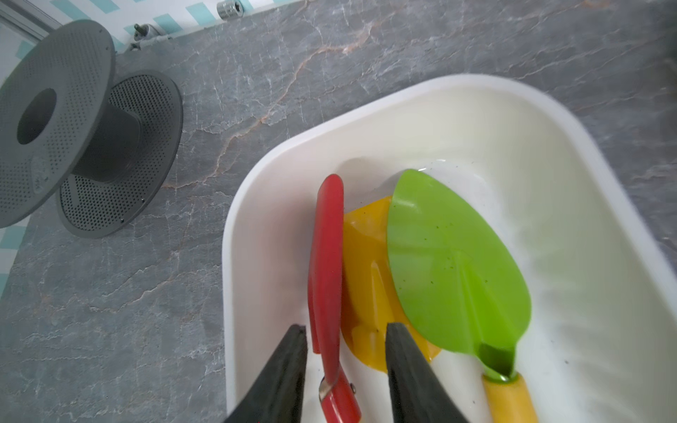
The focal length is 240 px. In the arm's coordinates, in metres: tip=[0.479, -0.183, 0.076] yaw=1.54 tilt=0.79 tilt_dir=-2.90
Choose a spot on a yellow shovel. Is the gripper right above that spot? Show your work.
Yellow shovel: pixel (366, 264)
Spot straight below the gripper: (360, 322)
Offset right in the picture ~ 0.004 m
Offset up in the picture ~ 0.029 m
Picture right, in the arm's axes = (cos(yaw), sin(yaw)) = (cos(1.54), sin(1.54)) = (0.031, 1.000)
Picture up, in the arm's axes = (-sin(yaw), cos(yaw)) = (-1.000, 0.031)
Move = offset right * picture right + offset up * picture up = 0.004 * (0.031, 1.000) + 0.029 * (-1.000, 0.031) = (-0.029, 0.005) m
New position = tip + move = (0.479, -0.183) + (-0.029, 0.005) = (0.450, -0.178) m
Distance to move = sqrt((-0.029)**2 + 0.005**2) = 0.029 m
Lined up (within 0.02 m)? 0.029 >= 0.02, so no
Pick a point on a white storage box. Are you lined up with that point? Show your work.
White storage box: pixel (228, 279)
Spot straight below the gripper: (360, 322)
Offset right in the picture ~ -0.055 m
Offset up in the picture ~ 0.021 m
Picture right, in the arm's axes = (cos(yaw), sin(yaw)) = (cos(1.54), sin(1.54)) = (0.031, 1.000)
Picture up, in the arm's axes = (-sin(yaw), cos(yaw)) = (-1.000, 0.031)
Move = offset right * picture right + offset up * picture up = -0.055 * (0.031, 1.000) + 0.021 * (-1.000, 0.031) = (-0.023, -0.054) m
New position = tip + move = (0.479, -0.183) + (-0.023, -0.054) = (0.456, -0.237) m
Distance to move = sqrt((-0.023)**2 + (-0.054)**2) = 0.059 m
Lined up (within 0.02 m)? 0.059 >= 0.02, so no
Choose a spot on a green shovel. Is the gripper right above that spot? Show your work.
Green shovel: pixel (450, 264)
Spot straight below the gripper: (360, 322)
Offset right in the picture ~ 0.048 m
Offset up in the picture ~ 0.027 m
Picture right, in the arm's axes = (cos(yaw), sin(yaw)) = (cos(1.54), sin(1.54)) = (0.031, 1.000)
Picture up, in the arm's axes = (-sin(yaw), cos(yaw)) = (-1.000, 0.031)
Move = offset right * picture right + offset up * picture up = 0.048 * (0.031, 1.000) + 0.027 * (-1.000, 0.031) = (-0.026, 0.049) m
New position = tip + move = (0.479, -0.183) + (-0.026, 0.049) = (0.453, -0.134) m
Distance to move = sqrt((-0.026)**2 + 0.049**2) = 0.055 m
Lined up (within 0.02 m)? 0.055 >= 0.02, so no
